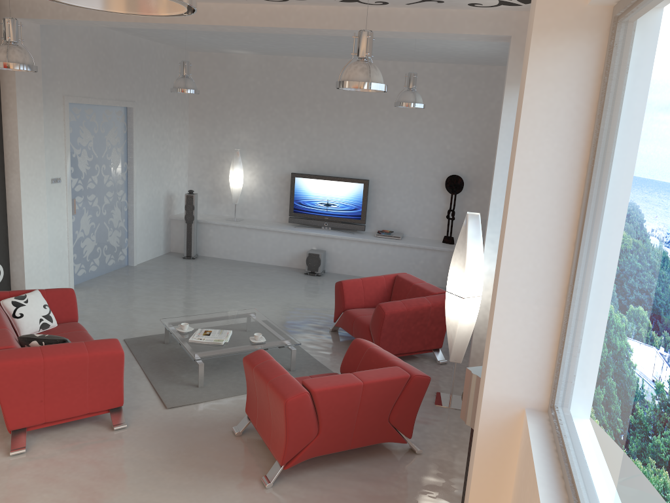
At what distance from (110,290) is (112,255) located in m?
1.05

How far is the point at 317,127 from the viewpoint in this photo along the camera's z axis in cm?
995

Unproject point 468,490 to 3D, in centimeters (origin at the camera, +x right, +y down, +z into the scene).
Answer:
(71, 127, 310)

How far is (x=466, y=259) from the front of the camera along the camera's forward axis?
5.00 metres

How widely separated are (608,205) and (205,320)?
15.9 ft

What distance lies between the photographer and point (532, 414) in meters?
2.71

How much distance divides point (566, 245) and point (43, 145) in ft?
20.5

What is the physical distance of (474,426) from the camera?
11.0ft

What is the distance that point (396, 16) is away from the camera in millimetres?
5215

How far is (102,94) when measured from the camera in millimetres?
8040

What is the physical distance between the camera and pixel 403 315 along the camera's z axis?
5970 millimetres

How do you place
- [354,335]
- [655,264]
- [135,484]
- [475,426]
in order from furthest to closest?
[354,335] > [135,484] > [475,426] > [655,264]

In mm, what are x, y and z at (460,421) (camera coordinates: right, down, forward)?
(1100, 1482, 5065)

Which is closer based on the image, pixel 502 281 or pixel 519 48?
pixel 502 281

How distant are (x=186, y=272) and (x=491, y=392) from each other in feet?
23.3

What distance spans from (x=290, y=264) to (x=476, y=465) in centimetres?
723

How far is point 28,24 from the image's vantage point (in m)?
6.36

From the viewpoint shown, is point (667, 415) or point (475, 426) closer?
point (667, 415)

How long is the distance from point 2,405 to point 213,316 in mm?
2517

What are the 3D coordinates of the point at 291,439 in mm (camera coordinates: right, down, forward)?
(-293, 1262, 3908)

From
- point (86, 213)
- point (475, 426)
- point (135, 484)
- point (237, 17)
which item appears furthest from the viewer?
point (86, 213)

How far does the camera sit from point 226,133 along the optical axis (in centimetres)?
1036

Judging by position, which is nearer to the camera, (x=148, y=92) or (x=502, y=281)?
(x=502, y=281)
